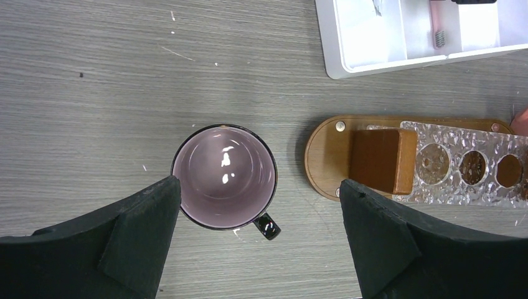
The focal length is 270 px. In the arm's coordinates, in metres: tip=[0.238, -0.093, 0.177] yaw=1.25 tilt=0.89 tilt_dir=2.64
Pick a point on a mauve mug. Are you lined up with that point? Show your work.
Mauve mug: at (224, 167)
Where the gripper would land if lowered straight down: (231, 166)
Gap right in the image ≈ -0.007 m
Gap up in the image ≈ -0.002 m
Image right, in the arm's axes = (cos(yaw), sin(yaw)) = (cos(1.25), sin(1.25)) = (0.315, 0.949)
Image up, in the arm's axes = (-sin(yaw), cos(yaw)) = (-0.949, 0.315)
Move = gap right * image right + gap up * image up = -0.007 * (0.315, 0.949) + (-0.002) * (-0.949, 0.315) = (0.000, -0.007) m
Target = tip + move = (0.238, -0.093) + (0.000, -0.007) = (0.238, -0.100) m
Length of the move = sqrt(0.000^2 + (-0.007)^2) = 0.007 m
Lined up (within 0.02 m)? 0.007 < 0.02, so yes
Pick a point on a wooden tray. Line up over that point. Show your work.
Wooden tray: at (327, 152)
Where the gripper would land if lowered straight down: (231, 166)
Gap right in the image ≈ 0.107 m
Gap up in the image ≈ 0.014 m
Image right, in the arm's axes = (cos(yaw), sin(yaw)) = (cos(1.25), sin(1.25)) = (0.315, 0.949)
Image up, in the arm's axes = (-sin(yaw), cos(yaw)) = (-0.949, 0.315)
Move = gap right * image right + gap up * image up = 0.107 * (0.315, 0.949) + 0.014 * (-0.949, 0.315) = (0.020, 0.106) m
Target = tip + move = (0.238, -0.093) + (0.020, 0.106) = (0.258, 0.013) m
Length of the move = sqrt(0.020^2 + 0.106^2) = 0.108 m
Lined up before the move (within 0.02 m)? 0.108 >= 0.02, so no
